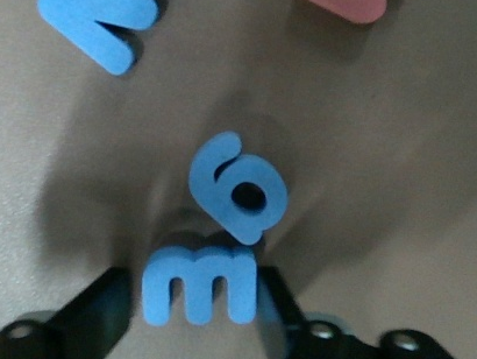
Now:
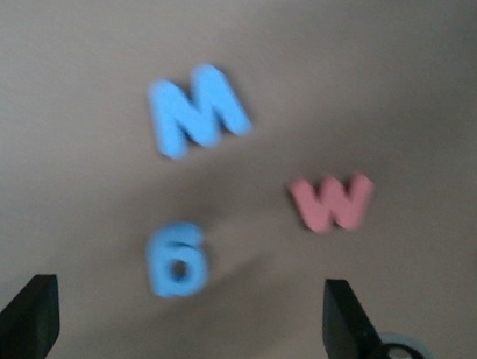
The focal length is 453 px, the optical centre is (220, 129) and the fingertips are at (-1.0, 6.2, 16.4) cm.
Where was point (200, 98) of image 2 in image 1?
out of view
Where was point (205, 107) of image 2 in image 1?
out of view
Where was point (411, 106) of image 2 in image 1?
out of view
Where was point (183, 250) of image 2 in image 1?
[230, 170]
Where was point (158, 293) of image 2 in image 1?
[244, 243]
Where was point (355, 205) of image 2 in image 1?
out of view
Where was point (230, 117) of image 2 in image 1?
out of view
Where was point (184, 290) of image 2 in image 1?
[269, 222]
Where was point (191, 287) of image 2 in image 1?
[273, 214]
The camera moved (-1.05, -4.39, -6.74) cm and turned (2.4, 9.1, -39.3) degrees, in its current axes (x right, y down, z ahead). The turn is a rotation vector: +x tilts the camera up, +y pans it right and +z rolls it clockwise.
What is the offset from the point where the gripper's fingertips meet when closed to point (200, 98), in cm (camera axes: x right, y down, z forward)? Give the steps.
In image 1: out of view, so can't triangulate
Depth ≈ 19.0 cm
Right of the camera = (x - centre x) · depth / focal length = (200 - 220) · 19.0 / 453 = -0.8 cm
Down from the camera = (y - centre y) · depth / focal length = (98 - 129) · 19.0 / 453 = -1.3 cm
From the fingertips = (right, down, depth) - fingertips = (-0.8, -1.3, 19.0) - (-1.0, 6.2, 16.4) = (0.2, -7.5, 2.6) cm
Between the fingers? no
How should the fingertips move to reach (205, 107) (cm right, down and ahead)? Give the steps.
In image 1: out of view, so can't triangulate
Depth ≈ 19.0 cm
Right of the camera = (x - centre x) · depth / focal length = (205 - 220) · 19.0 / 453 = -0.6 cm
Down from the camera = (y - centre y) · depth / focal length = (107 - 129) · 19.0 / 453 = -0.9 cm
From the fingertips = (right, down, depth) - fingertips = (-0.6, -0.9, 19.0) - (-1.0, 6.2, 16.4) = (0.4, -7.1, 2.6) cm
Between the fingers? no
